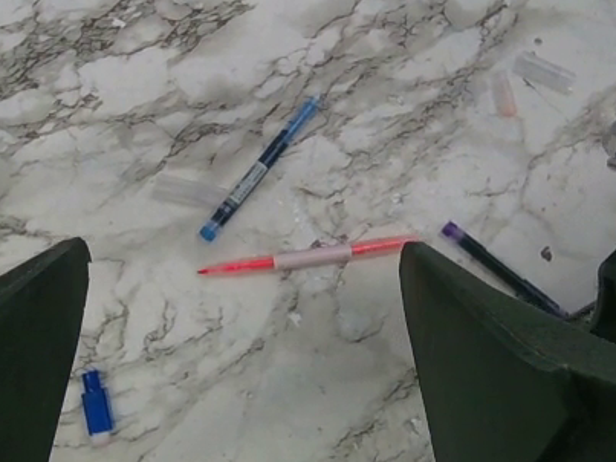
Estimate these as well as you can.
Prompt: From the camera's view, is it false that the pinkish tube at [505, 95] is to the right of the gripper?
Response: No

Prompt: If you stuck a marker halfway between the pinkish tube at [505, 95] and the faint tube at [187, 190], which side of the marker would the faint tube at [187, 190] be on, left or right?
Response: Left

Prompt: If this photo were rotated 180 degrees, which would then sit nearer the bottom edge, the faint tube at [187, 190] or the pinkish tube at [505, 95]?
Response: The pinkish tube

